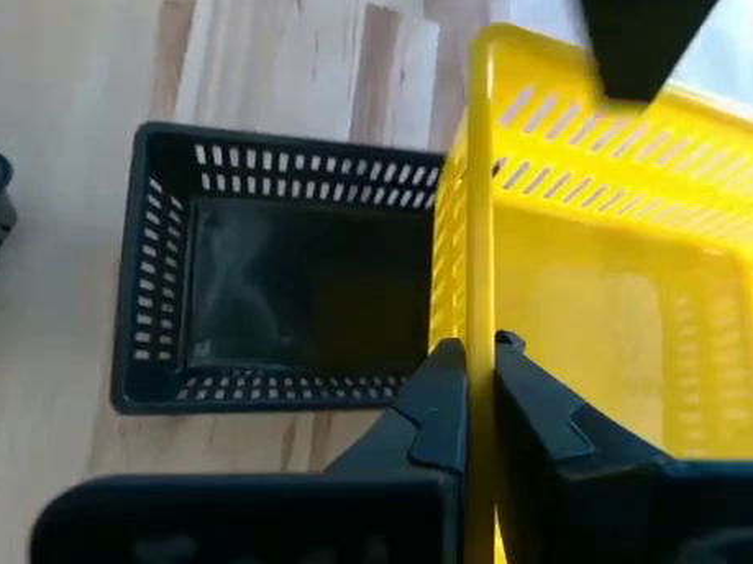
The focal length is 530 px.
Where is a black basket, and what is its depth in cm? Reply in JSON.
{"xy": [274, 300], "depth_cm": 26.5}
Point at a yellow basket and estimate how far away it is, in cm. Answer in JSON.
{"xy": [691, 241], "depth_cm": 20.8}
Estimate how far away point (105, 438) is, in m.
0.234
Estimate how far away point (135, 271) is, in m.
0.201
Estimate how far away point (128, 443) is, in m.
0.237
